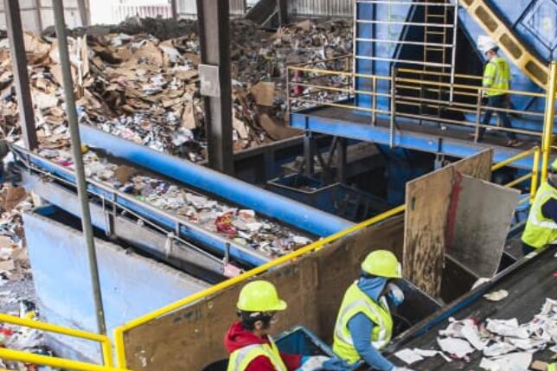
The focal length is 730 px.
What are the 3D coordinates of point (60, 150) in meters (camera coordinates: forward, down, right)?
(12.64, -0.60, -3.76)

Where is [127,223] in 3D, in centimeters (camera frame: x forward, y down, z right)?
(861, 46, -179)

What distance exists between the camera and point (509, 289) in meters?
5.82

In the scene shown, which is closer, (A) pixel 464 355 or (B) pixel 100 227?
(A) pixel 464 355

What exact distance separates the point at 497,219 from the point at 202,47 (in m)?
5.62

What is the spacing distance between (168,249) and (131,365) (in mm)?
3058

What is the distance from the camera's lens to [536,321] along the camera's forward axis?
17.2 feet

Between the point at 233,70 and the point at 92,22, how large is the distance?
2094 cm

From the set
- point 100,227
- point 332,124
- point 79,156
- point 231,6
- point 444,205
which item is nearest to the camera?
point 79,156

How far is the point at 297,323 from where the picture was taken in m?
6.62

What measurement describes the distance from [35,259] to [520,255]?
6329 millimetres

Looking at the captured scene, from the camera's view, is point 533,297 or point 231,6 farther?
point 231,6

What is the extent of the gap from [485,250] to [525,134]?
4215 millimetres

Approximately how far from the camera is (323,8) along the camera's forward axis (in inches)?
1199

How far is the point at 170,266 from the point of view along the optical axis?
817 centimetres

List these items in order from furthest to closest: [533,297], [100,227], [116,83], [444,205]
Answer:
[116,83] > [100,227] > [444,205] > [533,297]

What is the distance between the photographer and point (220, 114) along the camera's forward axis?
35.3ft

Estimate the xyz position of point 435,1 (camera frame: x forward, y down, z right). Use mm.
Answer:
(11972, -2950, 2529)

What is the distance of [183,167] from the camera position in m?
9.95

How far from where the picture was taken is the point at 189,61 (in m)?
18.2

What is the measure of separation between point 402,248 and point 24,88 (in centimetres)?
765

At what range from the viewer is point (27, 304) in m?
10.4

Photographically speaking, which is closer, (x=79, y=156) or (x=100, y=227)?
(x=79, y=156)
